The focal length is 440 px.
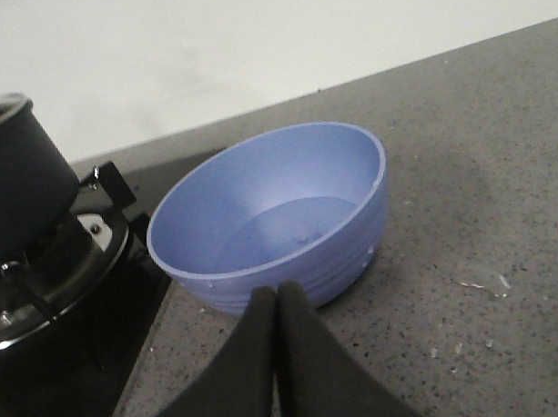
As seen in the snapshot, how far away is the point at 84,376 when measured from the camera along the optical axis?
0.963ft

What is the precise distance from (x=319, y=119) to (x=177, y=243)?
10.12 inches

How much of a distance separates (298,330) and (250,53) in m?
0.502

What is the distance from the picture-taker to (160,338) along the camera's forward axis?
0.301 m

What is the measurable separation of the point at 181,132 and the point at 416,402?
49.3cm

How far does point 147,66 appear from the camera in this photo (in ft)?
1.857

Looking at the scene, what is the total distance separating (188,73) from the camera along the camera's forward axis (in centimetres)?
56.5

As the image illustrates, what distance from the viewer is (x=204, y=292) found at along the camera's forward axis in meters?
0.225

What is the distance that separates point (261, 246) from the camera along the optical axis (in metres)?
0.318

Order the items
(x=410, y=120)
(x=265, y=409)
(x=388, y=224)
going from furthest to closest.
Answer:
(x=410, y=120) > (x=388, y=224) > (x=265, y=409)

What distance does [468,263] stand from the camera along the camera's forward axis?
0.845 ft

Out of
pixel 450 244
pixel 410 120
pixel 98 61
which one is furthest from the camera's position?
pixel 98 61

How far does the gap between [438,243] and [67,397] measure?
250mm

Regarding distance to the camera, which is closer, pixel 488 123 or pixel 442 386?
pixel 442 386

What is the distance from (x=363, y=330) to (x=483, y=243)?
0.296 ft

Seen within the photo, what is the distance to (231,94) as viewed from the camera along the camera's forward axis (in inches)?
22.76

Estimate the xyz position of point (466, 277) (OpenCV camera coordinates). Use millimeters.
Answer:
(104, 38, 251)

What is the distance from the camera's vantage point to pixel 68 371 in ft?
0.992

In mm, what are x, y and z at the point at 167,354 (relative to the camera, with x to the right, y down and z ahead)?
(-71, 93, 287)

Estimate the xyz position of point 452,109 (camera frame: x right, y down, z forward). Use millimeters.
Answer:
(157, -90, 402)

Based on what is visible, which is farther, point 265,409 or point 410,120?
point 410,120

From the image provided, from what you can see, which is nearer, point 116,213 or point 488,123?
point 488,123

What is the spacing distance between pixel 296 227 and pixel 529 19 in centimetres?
37.5
